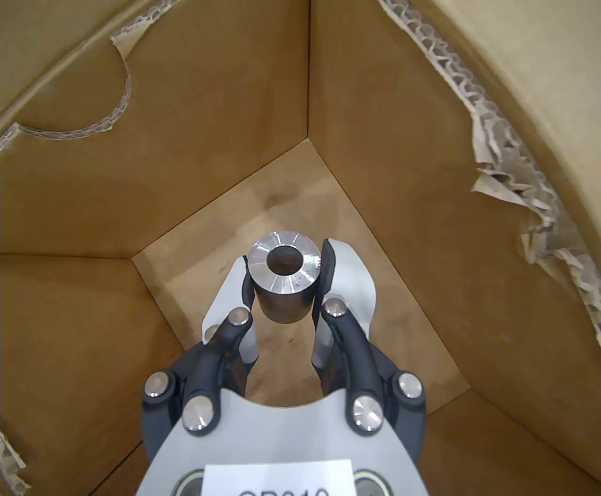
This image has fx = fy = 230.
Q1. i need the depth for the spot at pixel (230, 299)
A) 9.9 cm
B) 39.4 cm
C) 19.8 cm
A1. A) 9.9 cm

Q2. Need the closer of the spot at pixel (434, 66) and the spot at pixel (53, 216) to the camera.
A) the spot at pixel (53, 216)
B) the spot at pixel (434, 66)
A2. B) the spot at pixel (434, 66)

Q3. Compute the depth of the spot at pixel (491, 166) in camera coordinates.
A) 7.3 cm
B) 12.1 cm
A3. A) 7.3 cm

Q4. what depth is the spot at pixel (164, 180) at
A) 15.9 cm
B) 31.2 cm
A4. A) 15.9 cm

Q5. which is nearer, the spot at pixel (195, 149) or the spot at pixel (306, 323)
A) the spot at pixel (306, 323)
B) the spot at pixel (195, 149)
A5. B) the spot at pixel (195, 149)

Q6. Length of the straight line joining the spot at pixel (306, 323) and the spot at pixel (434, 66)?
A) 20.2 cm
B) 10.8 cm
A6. A) 20.2 cm

